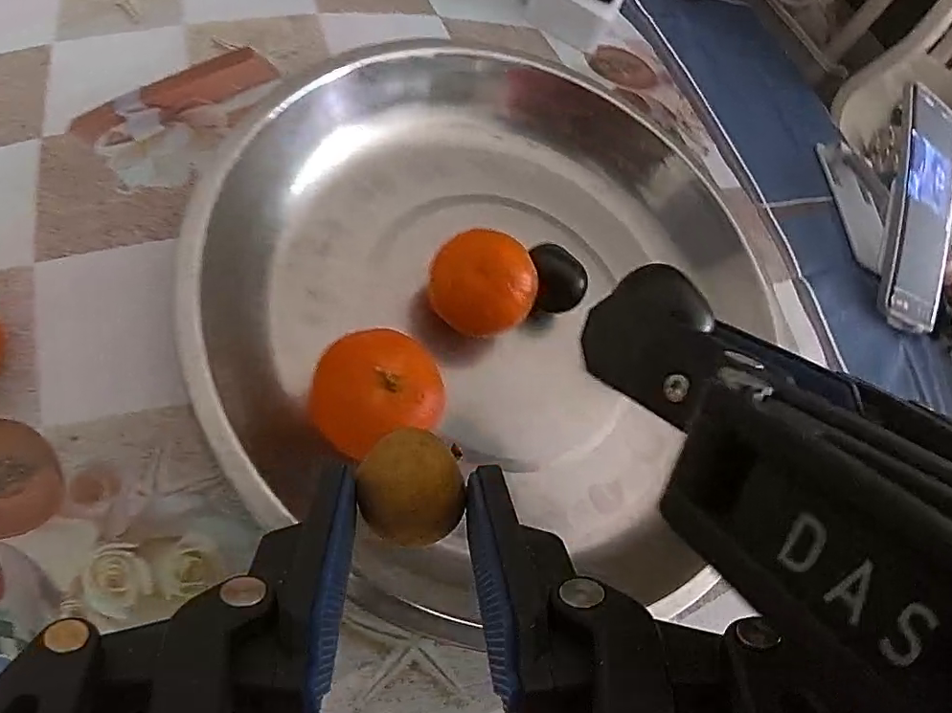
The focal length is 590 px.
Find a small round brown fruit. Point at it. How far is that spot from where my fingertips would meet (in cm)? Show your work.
Where the fingertips would meet: at (402, 479), depth ≈ 13.1 cm
Small round brown fruit: at (406, 479), depth ≈ 11.9 cm
Ahead = object depth − fingertip depth = 11.9 − 13.1 = -1.2 cm
Right of the fingertips ≈ 0.1 cm
Down from the fingertips ≈ -0.3 cm
Straight-line distance = √(ahead² + right² + down²) = √((-1.2)² + 0.1² + (-0.3)²) = 1.2 cm
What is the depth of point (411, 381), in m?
0.165
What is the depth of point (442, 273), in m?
0.193
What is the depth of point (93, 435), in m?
0.165
